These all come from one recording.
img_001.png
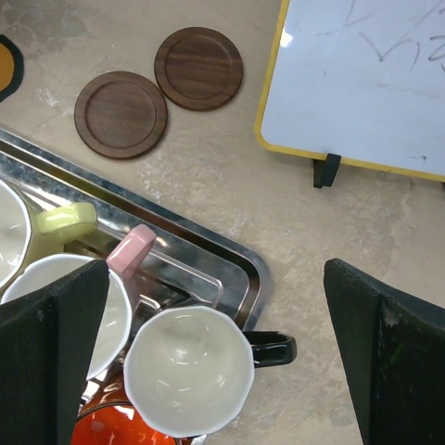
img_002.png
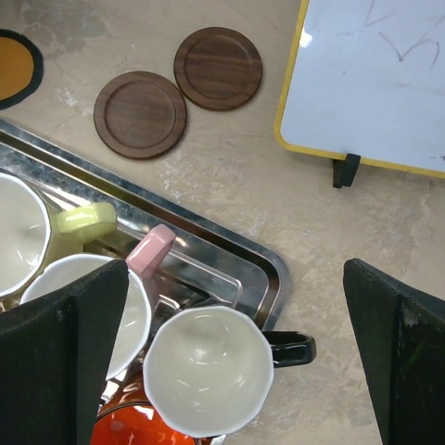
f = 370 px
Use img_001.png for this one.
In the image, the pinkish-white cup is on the left.
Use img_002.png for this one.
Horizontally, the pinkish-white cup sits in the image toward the left.
